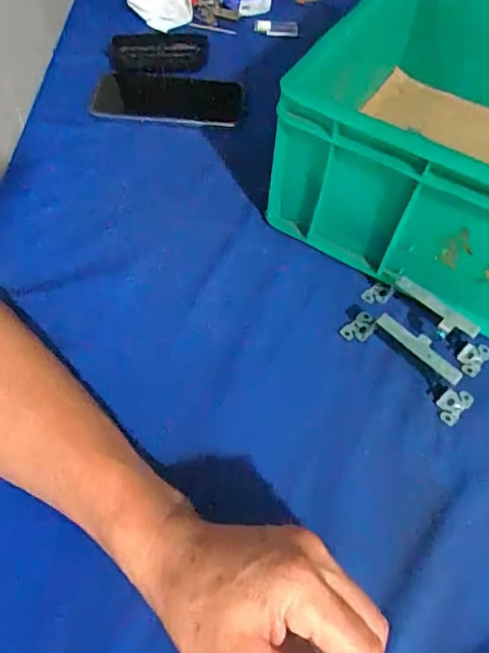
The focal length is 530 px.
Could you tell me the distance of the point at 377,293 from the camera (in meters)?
0.453

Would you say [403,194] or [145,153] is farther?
[145,153]

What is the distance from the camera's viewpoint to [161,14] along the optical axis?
0.611 m

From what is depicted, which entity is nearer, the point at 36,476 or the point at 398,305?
the point at 36,476

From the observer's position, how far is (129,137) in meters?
0.525

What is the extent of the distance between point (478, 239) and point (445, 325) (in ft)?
0.226

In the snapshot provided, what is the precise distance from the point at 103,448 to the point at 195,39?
1.629 ft

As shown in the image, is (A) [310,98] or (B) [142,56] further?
(B) [142,56]

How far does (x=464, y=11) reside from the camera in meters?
0.470

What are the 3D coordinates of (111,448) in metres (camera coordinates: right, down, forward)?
(-0.080, 0.073, 0.319)

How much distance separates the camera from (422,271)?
0.443m

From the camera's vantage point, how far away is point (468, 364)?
43.0cm

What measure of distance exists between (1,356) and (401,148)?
0.289 m

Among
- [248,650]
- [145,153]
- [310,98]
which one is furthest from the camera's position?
[145,153]

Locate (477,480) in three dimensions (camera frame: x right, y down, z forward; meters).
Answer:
(0.161, 0.106, 0.390)

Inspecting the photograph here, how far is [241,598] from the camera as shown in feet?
0.854

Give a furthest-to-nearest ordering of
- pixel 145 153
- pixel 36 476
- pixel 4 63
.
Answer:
pixel 4 63 → pixel 145 153 → pixel 36 476

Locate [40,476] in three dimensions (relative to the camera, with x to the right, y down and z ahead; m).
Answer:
(-0.121, 0.088, 0.314)

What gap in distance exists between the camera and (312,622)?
258mm

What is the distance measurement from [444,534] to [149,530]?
20.0 cm

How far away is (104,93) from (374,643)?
21.74 inches

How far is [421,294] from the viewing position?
0.428 metres

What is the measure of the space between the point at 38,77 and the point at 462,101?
584 mm
